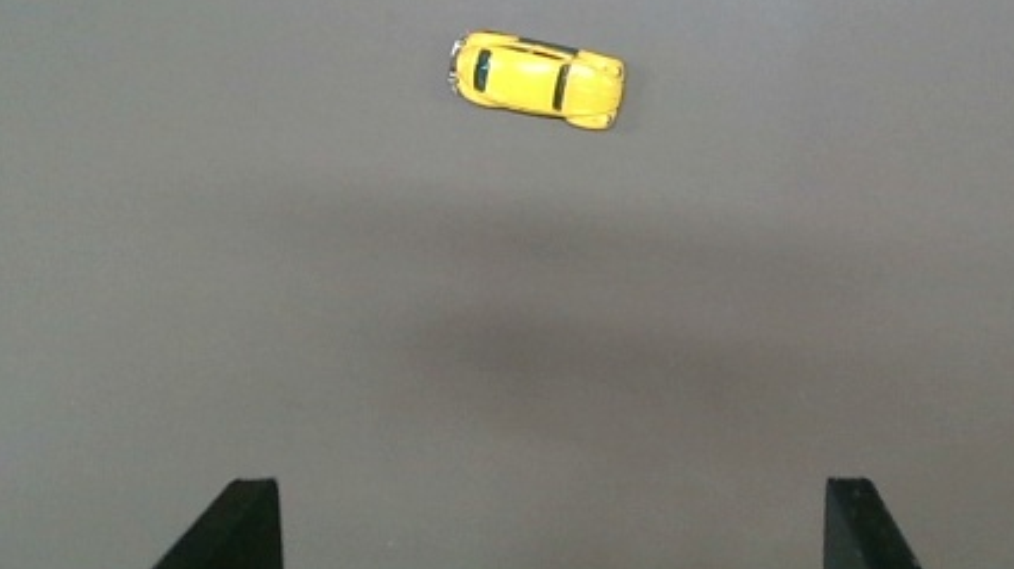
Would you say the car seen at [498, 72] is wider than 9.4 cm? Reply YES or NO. NO
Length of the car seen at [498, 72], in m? Around 0.108 m long.
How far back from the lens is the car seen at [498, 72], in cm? I'd say 56.4 cm.
